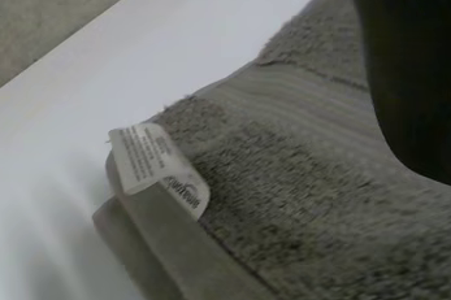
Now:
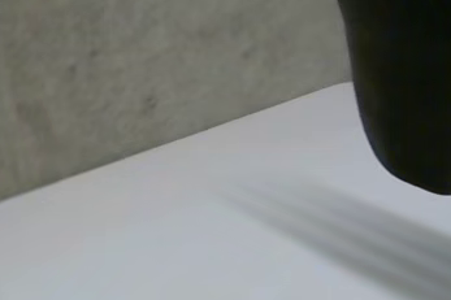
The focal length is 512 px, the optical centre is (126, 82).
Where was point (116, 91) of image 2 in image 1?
out of view
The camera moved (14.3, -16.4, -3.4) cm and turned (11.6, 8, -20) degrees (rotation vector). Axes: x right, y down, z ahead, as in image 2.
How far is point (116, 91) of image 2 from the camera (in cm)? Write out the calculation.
In image 1: out of view, so can't triangulate
Depth: about 75.3 cm
